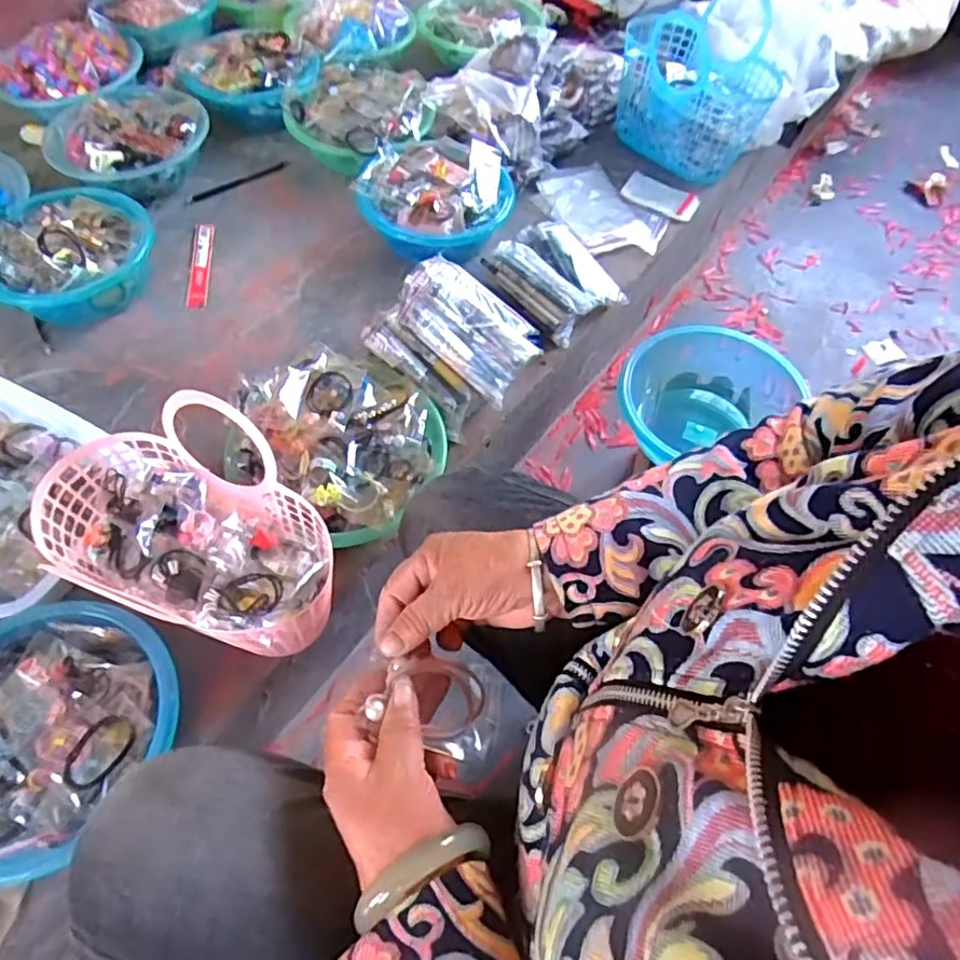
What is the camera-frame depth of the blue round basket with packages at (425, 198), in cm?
95.9
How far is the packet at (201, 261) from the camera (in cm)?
94.4
